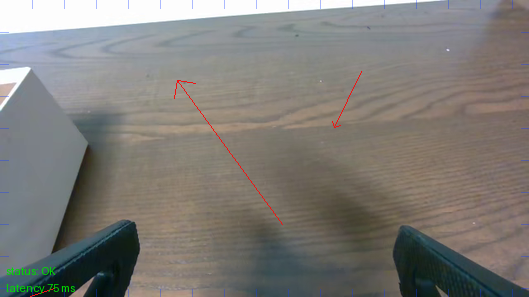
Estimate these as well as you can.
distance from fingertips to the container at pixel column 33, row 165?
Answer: 8.5 inches
